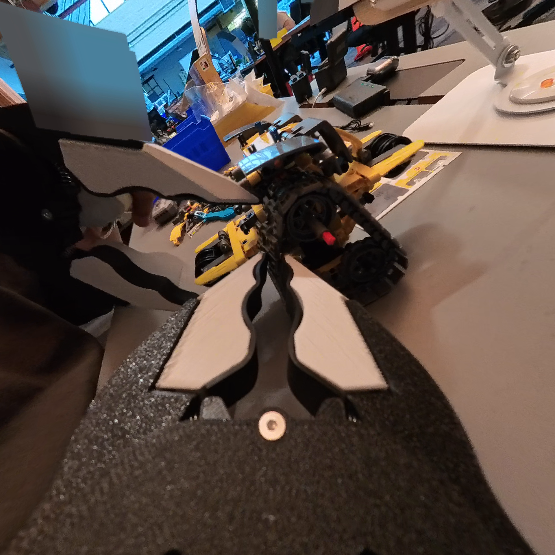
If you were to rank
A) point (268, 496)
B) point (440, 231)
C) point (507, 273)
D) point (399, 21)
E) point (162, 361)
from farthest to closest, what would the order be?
point (399, 21), point (440, 231), point (507, 273), point (162, 361), point (268, 496)

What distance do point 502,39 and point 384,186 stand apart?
0.658 feet

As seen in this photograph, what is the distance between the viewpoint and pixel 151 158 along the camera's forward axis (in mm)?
119

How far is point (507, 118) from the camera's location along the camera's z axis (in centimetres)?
23.3

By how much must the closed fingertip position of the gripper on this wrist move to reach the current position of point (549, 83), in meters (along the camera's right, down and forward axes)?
(0.259, -0.171, 0.069)

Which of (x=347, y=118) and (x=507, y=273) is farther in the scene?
(x=347, y=118)

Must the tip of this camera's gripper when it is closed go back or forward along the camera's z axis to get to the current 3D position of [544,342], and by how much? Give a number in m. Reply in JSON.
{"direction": "back", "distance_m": 0.028}

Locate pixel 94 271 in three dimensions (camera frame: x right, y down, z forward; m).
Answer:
(-0.117, -0.004, 0.149)

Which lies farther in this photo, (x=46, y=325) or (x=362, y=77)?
(x=362, y=77)

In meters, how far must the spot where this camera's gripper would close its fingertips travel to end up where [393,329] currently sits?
0.098

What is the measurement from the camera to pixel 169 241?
0.481 meters

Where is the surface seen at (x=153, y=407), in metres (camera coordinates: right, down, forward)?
(-0.031, 0.033, 0.059)

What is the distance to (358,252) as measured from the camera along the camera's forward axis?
0.153 m

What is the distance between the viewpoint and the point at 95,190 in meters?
0.127

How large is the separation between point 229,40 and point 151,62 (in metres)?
1.954

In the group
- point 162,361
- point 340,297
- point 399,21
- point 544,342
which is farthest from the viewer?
point 399,21

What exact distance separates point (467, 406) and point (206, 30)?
6329 millimetres

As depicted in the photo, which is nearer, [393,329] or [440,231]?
[393,329]

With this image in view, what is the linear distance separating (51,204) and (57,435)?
231 mm

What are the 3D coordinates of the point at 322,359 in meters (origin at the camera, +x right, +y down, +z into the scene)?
(0.014, 0.025, 0.072)

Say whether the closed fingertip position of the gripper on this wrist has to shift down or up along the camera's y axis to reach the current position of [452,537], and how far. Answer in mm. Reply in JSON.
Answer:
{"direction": "down", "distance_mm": 57}

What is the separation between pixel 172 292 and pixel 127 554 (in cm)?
14.0

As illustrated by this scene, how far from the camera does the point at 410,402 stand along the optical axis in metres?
0.061

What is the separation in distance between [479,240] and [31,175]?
0.285 m

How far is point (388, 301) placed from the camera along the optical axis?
0.590 feet

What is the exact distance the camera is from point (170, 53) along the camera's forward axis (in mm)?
4520

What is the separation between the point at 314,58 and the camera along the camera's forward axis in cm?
402.6
